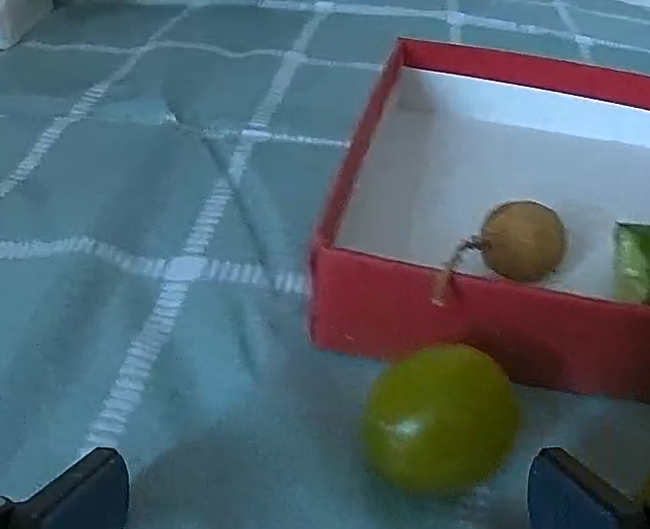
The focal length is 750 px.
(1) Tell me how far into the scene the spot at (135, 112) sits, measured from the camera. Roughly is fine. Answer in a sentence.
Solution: From the viewpoint of this photo, the spot at (135, 112) is 34 cm away.
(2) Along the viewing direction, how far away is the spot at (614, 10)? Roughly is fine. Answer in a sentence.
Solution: The spot at (614, 10) has a depth from the camera of 58 cm.
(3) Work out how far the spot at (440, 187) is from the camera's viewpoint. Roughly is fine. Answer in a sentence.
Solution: Along the camera's viewing axis, the spot at (440, 187) is 29 cm out.
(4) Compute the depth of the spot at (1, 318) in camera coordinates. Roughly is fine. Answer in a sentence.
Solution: From the viewpoint of this photo, the spot at (1, 318) is 21 cm away.
